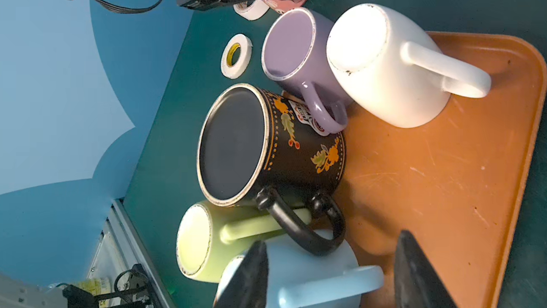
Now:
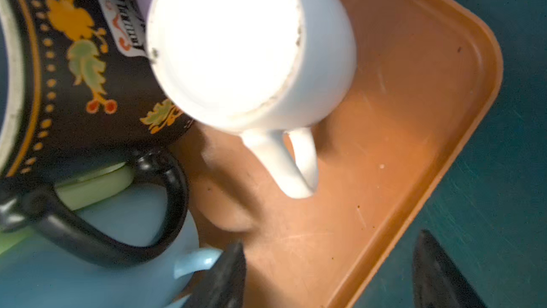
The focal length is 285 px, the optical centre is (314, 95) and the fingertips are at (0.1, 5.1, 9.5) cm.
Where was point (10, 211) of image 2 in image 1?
[261, 195]
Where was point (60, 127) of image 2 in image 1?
[279, 150]
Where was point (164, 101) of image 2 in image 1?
[321, 151]
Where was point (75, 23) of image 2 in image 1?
[282, 107]
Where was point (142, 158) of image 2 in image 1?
[314, 197]
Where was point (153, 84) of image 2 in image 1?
[314, 138]
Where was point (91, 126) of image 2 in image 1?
[290, 156]
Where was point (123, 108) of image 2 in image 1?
[302, 147]
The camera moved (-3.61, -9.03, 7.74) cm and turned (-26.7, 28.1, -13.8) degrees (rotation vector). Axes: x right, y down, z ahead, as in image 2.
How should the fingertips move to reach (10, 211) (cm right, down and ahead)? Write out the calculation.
Match in image 1: (261, 195)
Lens distortion: small
Without the rotation = (261, 195) rotated by (26.7, -28.1, 13.8) degrees = (80, 25)
Parallax in y = 25 - 211 = -186 px
Pixels from centre = 25 - 95 = -70 px
Depth = (focal length * move down - pixels from centre * move ahead) / parallax = (285 * (-9.03) - (-70) * 7.74) / (-186) = (-2573.55 - (-541.8)) / (-186) = -2031.75 / (-186) = 10.9 cm
Right of the camera: about -11.7 cm
Down from the camera: about 4.2 cm
From the fingertips = (right, down, depth) - fingertips = (-11.7, 4.2, 10.9) - (0.1, 5.1, 9.5) = (-11.8, -0.9, 1.4) cm
If I closed now, would that point be between the fingertips? no
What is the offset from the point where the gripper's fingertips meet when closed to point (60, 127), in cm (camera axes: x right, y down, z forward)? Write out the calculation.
Match in image 1: (279, 150)
Lens distortion: small
Without the rotation = (279, 150) rotated by (26.7, -28.1, 13.8) degrees = (110, -24)
Parallax in y = -24 - 127 = -151 px
Pixels from centre = -24 - 95 = -119 px
Depth = (focal length * move down - pixels from centre * move ahead) / parallax = (285 * (-9.03) - (-119) * 7.74) / (-151) = (-2573.55 - (-921.06)) / (-151) = -1652.49 / (-151) = 10.9 cm
Right of the camera = (x - centre x) * depth / focal length = (60 - 314) * 10.9 / 285 = -9.7 cm
Down from the camera = (y - centre y) * depth / focal length = (127 - 95) * 10.9 / 285 = 1.2 cm
From the fingertips = (right, down, depth) - fingertips = (-9.7, 1.2, 10.9) - (0.1, 5.1, 9.5) = (-9.8, -3.9, 1.4) cm
If I closed now, would that point be between the fingertips? no
